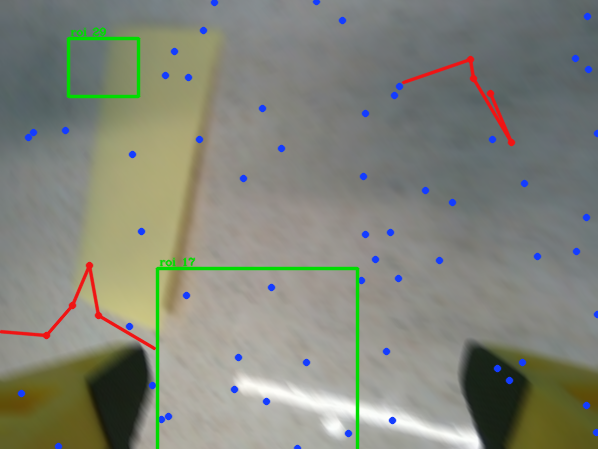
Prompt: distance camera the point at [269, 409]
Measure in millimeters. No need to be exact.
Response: Depth: 210 mm.

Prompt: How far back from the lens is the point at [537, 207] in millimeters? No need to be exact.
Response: Looks like 157 mm.

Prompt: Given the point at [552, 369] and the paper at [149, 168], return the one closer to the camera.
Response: Pretty sure it's the point at [552, 369].

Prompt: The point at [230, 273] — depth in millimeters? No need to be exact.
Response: Close to 220 mm.

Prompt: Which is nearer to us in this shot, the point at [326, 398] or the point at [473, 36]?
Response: Pretty sure it's the point at [473, 36].

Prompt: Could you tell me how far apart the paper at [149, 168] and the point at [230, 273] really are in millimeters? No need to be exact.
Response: Estimated: 93 mm.

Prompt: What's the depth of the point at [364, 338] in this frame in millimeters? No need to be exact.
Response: Approximately 188 mm.

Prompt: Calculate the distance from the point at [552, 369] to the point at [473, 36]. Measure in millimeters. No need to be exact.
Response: Roughly 152 mm.

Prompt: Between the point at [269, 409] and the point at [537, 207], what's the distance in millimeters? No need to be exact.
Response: Close to 174 mm.

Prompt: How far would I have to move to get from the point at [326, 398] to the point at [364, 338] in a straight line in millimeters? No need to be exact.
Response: The distance is about 41 mm.

